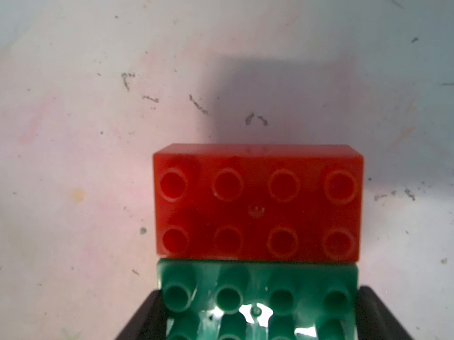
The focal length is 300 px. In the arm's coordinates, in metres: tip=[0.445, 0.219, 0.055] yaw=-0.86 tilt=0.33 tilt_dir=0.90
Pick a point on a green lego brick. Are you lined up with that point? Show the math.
Green lego brick: at (277, 311)
Going straight down, the gripper lands at: (255, 300)
Offset right in the image ≈ 0.007 m
Offset up in the image ≈ 0.003 m
Image right, in the arm's axes = (cos(yaw), sin(yaw)) = (cos(-0.86), sin(-0.86)) = (0.652, -0.758)
Image up, in the arm's axes = (-sin(yaw), cos(yaw)) = (0.758, 0.652)
Move = offset right × image right + offset up × image up = 0.007 × (0.652, -0.758) + 0.003 × (0.758, 0.652) = (0.007, -0.003) m
Goal = tip + move = (0.445, 0.219) + (0.007, -0.003) = (0.452, 0.216) m
Length of the move = √(0.007² + (-0.003)²) = 0.008 m
Lined up (within 0.02 m)? 0.008 < 0.02, so yes
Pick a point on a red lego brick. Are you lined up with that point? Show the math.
Red lego brick: at (247, 202)
Going straight down, the gripper lands at: (255, 300)
Offset right in the image ≈ -0.002 m
Offset up in the image ≈ 0.032 m
Image right, in the arm's axes = (cos(yaw), sin(yaw)) = (cos(-0.86), sin(-0.86)) = (0.652, -0.758)
Image up, in the arm's axes = (-sin(yaw), cos(yaw)) = (0.758, 0.652)
Move = offset right × image right + offset up × image up = -0.002 × (0.652, -0.758) + 0.032 × (0.758, 0.652) = (0.023, 0.022) m
Goal = tip + move = (0.445, 0.219) + (0.023, 0.022) = (0.468, 0.241) m
Length of the move = √(0.023² + 0.022²) = 0.032 m
Lined up (within 0.02 m)? 0.032 ≥ 0.02, so no
